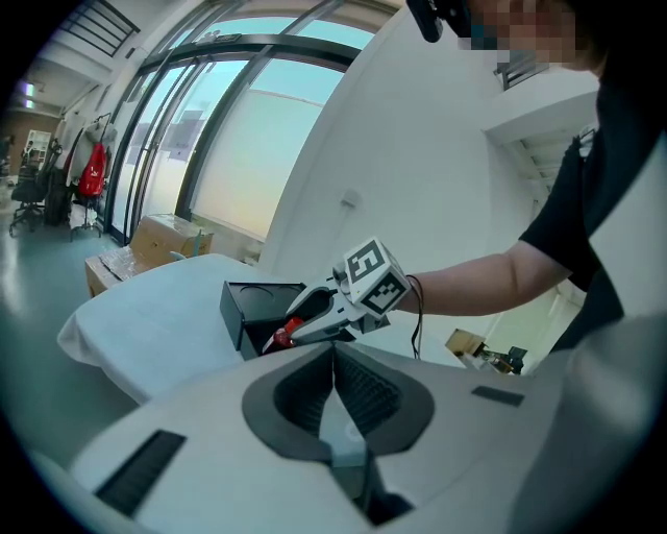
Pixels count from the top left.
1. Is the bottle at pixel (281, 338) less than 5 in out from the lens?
No
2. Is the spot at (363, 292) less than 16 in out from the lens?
Yes
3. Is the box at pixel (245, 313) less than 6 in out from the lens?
No
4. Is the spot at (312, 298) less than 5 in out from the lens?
No
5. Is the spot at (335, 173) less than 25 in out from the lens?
No
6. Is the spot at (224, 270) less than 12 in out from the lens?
No
